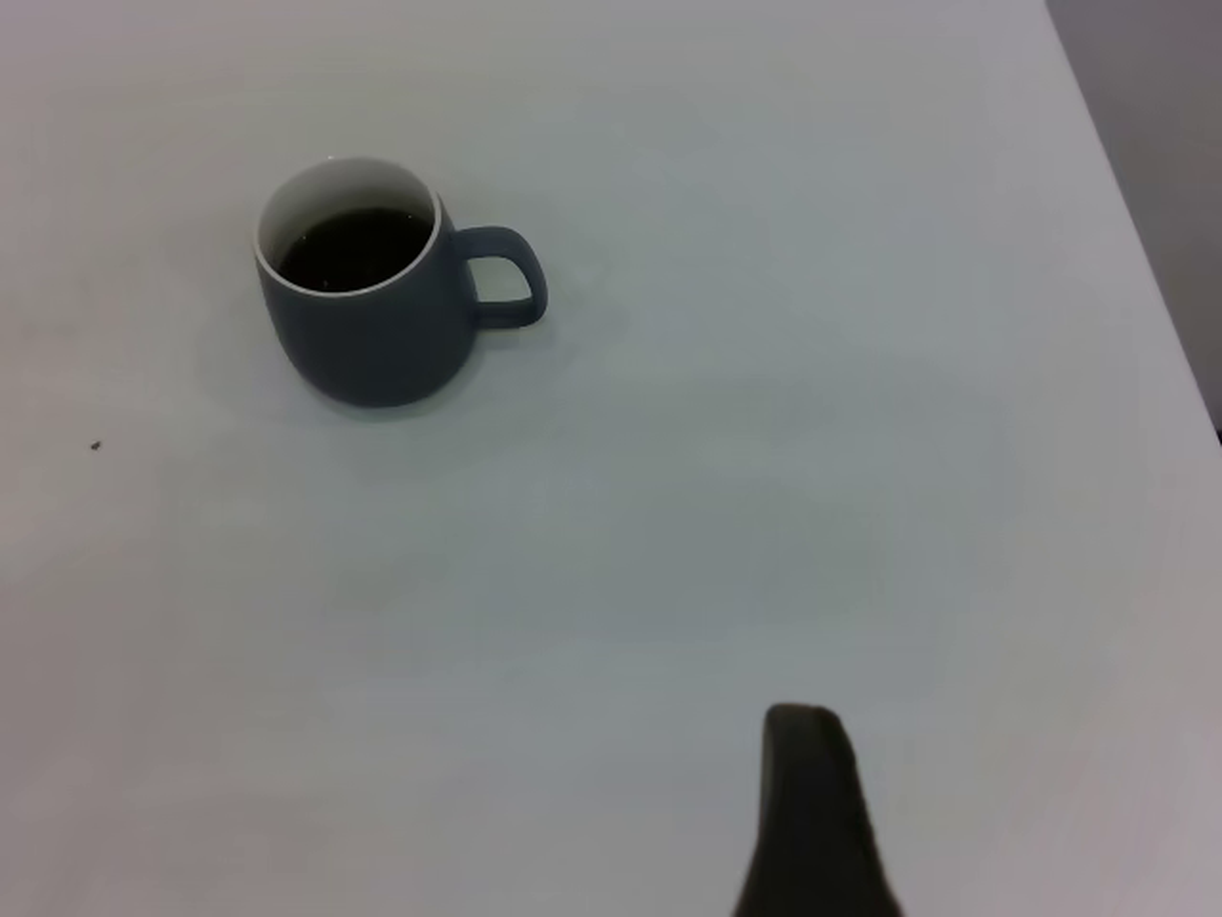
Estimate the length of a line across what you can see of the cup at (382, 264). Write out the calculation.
True span ≈ 11.4 cm
Opposite edges: (314, 166), (457, 371)
Span in the image = √((457 - 314)² + (371 - 166)²) = 250 px
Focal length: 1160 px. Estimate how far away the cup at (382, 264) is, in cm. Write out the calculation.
Distance = focal length · true span / span in the image = 1160 · 11.4 / 250 = 52.9 cm
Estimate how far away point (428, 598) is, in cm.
51.1
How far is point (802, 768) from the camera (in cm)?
10.8
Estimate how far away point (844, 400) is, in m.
0.561
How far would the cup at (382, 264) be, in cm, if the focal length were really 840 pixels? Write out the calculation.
Distance = focal length · true span / span in the image = 840 · 11.4 / 250 = 38.3 cm
